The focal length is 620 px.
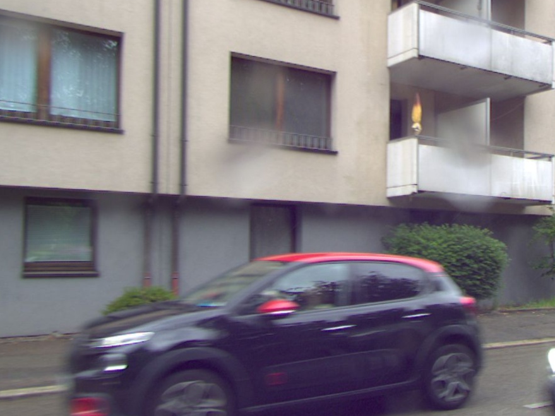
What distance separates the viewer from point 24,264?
36.2 ft

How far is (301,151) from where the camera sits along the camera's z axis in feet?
41.7

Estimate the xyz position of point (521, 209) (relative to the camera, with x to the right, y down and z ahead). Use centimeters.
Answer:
(649, 4, 1591)

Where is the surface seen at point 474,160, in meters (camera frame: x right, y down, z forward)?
(4.40, -1.04, 13.49)

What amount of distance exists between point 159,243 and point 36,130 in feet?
8.85

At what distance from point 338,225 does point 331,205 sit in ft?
1.50

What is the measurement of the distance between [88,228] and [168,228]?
1.36 meters

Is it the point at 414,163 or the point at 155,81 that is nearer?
the point at 155,81

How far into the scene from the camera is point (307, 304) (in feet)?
17.2

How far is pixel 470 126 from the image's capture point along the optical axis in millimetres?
14173

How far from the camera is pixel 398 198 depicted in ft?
44.9

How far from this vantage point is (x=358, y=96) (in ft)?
43.8

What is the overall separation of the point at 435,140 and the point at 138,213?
7578mm

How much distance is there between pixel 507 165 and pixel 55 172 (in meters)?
9.44

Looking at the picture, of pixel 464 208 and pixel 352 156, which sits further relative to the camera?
pixel 464 208

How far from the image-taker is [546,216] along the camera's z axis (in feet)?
50.4

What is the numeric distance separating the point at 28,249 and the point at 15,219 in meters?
0.64

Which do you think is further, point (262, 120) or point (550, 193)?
point (550, 193)

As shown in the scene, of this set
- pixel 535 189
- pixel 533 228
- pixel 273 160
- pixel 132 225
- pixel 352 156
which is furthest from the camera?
pixel 533 228

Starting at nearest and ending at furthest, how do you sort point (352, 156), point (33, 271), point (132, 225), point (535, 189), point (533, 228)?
point (33, 271), point (132, 225), point (352, 156), point (535, 189), point (533, 228)

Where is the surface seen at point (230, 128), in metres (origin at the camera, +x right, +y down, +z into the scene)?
(-0.86, -1.46, 12.22)

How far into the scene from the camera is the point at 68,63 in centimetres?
1125

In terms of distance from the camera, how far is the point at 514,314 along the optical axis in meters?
12.4
